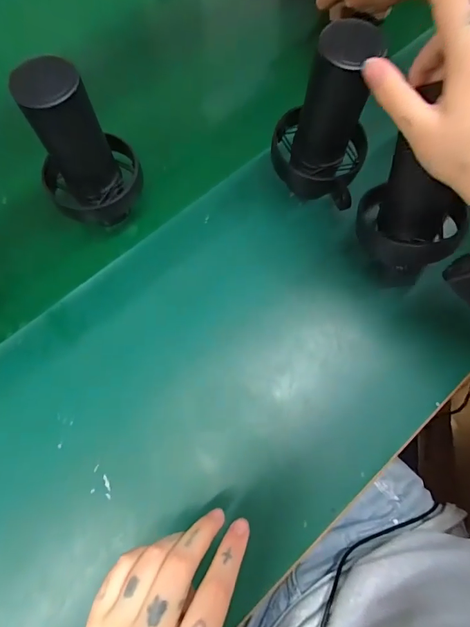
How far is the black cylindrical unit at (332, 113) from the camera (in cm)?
35.7
